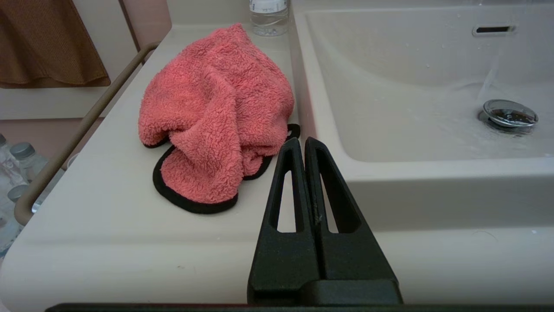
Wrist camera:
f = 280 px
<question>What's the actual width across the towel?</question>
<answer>I'd say 15.1 cm.</answer>
